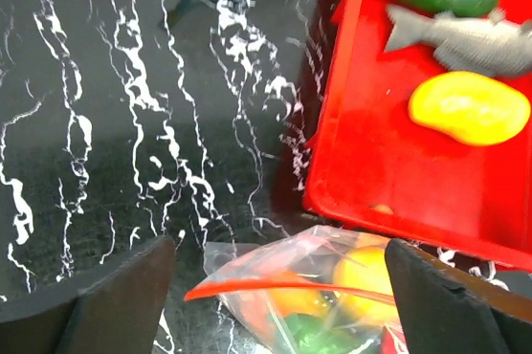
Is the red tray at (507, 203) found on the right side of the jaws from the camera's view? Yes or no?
Yes
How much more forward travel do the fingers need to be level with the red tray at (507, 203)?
Approximately 18.6 cm
